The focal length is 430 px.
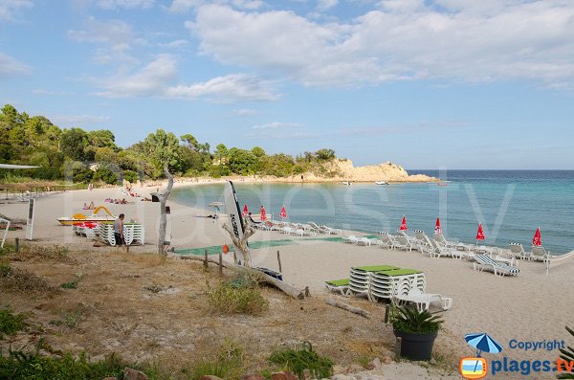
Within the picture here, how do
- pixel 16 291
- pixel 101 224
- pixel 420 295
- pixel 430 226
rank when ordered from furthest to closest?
pixel 430 226
pixel 101 224
pixel 420 295
pixel 16 291

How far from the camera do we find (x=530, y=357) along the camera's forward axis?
6852 mm

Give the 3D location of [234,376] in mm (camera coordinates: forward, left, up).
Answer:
(4746, 569, -2037)

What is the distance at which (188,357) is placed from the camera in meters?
5.44

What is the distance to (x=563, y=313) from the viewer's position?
9438 millimetres

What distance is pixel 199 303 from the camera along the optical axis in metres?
7.86

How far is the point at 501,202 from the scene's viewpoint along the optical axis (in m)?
55.5

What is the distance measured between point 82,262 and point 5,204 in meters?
26.1

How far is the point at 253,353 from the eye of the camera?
18.6ft

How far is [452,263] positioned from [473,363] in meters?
10.4

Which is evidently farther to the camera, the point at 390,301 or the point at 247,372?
the point at 390,301

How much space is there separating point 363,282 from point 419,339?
4112 millimetres

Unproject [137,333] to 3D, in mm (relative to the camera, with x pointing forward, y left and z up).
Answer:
(6203, 2136, -2048)

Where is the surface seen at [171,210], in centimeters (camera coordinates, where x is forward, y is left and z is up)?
(3756, 996, -174)

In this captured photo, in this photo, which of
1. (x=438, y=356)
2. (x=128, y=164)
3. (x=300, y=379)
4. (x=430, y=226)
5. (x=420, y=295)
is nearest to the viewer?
(x=300, y=379)

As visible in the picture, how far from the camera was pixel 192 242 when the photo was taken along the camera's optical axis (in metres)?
18.6

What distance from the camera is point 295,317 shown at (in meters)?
7.50

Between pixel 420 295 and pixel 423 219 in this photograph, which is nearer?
pixel 420 295

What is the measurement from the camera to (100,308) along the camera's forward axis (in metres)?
7.14

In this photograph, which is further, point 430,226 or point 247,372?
point 430,226

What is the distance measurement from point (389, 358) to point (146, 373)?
10.2 feet

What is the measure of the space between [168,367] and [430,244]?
1395cm

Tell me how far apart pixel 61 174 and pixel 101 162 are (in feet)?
31.7
